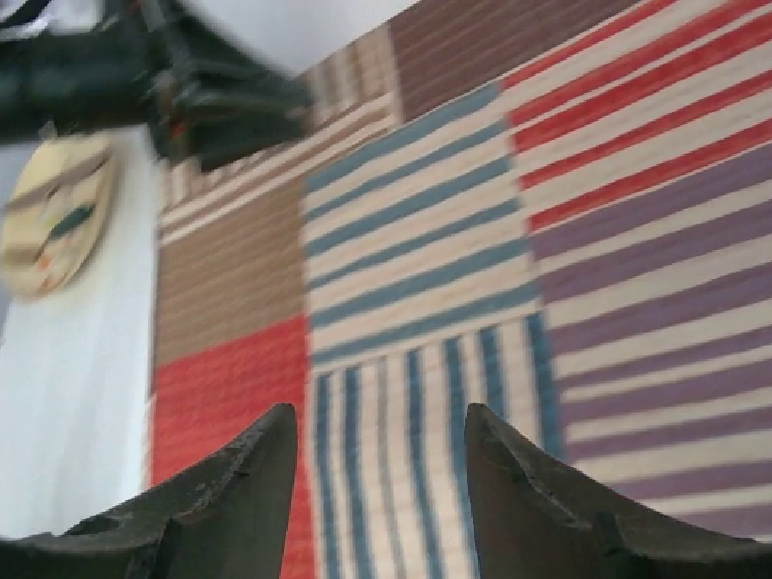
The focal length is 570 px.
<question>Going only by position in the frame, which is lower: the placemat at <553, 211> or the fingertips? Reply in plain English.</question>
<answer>The fingertips are lower in the frame.</answer>
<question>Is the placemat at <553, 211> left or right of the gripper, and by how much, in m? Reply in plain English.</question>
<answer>To line the gripper up with the placemat at <553, 211>, it needs to move 0.089 m right.</answer>
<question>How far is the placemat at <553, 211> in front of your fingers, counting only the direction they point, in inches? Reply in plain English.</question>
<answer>Only counting the approach direction, the placemat at <553, 211> is forward of the fingertip plane by 6.2 in.</answer>
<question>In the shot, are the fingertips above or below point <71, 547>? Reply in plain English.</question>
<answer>The fingertips appear above point <71, 547> in the shot.</answer>
